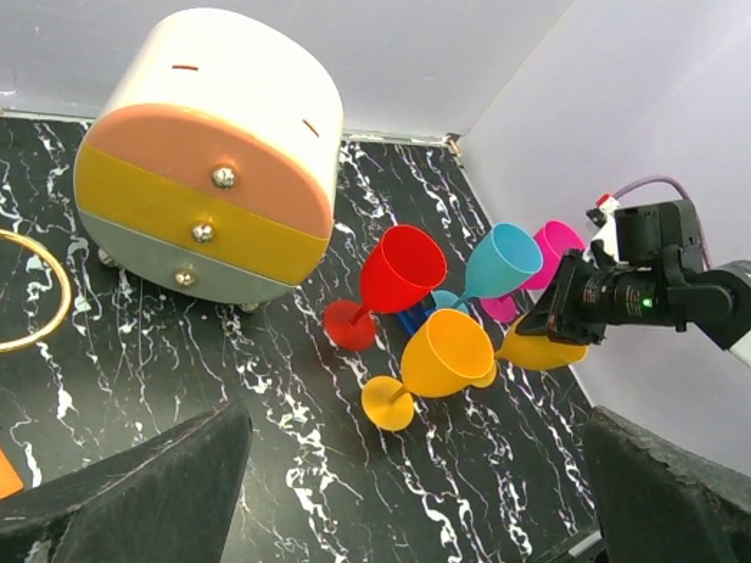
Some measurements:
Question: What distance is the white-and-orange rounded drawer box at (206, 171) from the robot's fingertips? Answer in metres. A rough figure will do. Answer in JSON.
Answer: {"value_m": 0.41}

